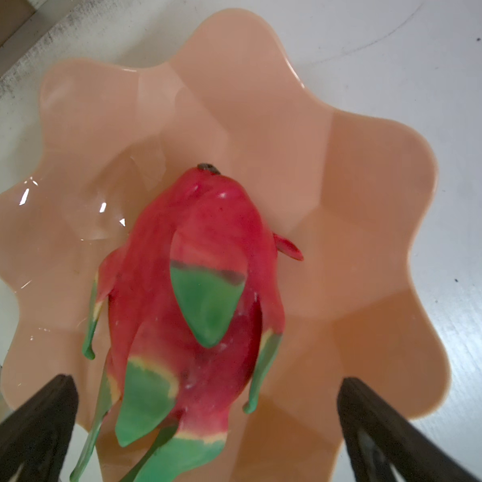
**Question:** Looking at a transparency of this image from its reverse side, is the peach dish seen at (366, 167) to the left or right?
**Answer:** left

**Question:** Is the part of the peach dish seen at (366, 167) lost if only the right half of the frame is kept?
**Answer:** no

